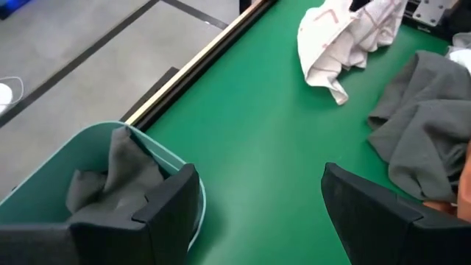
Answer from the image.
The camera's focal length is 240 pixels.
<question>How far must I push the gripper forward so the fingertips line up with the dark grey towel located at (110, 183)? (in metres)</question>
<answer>around 0.184 m</answer>
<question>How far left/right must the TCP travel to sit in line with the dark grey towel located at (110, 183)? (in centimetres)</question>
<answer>left 18.4 cm</answer>
